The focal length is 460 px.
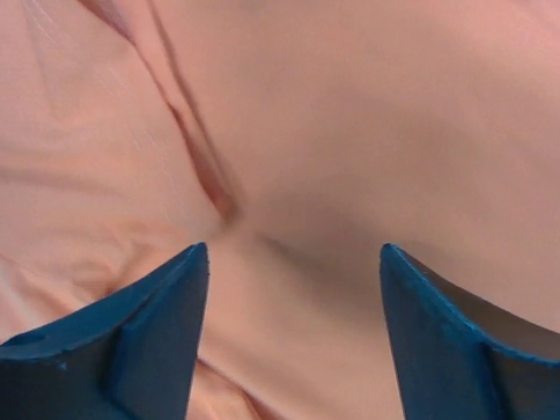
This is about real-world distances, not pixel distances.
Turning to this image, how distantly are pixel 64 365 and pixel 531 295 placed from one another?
6.05 inches

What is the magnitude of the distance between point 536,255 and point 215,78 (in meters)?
0.128

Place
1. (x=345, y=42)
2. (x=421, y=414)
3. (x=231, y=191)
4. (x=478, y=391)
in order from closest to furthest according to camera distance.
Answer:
(x=478, y=391)
(x=421, y=414)
(x=345, y=42)
(x=231, y=191)

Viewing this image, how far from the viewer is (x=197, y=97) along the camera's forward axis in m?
0.167

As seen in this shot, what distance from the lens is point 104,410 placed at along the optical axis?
0.241ft

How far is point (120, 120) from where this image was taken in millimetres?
178

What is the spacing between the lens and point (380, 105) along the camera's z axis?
15.1 cm

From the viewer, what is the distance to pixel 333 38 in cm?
14.8

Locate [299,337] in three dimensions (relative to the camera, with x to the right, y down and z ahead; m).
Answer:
(0.008, 0.052, 0.188)

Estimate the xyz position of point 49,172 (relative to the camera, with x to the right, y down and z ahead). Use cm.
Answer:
(-9.7, -1.6, 19.4)

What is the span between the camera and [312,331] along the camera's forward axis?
0.186 m

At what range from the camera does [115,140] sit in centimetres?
18.1

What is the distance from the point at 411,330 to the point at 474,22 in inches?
3.75

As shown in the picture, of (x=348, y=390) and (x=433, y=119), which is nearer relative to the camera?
(x=433, y=119)

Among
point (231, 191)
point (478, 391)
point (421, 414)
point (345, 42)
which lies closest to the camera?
point (478, 391)

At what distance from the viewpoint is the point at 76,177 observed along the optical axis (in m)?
0.191

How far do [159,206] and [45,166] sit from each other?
0.053 meters

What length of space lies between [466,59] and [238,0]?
0.077 meters

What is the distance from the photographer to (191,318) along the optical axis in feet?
0.423

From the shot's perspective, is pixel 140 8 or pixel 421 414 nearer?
pixel 421 414

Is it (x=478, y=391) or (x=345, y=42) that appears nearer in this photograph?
(x=478, y=391)

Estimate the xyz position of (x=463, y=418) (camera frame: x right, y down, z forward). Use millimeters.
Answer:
(31, 36, 77)

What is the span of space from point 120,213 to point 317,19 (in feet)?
0.361
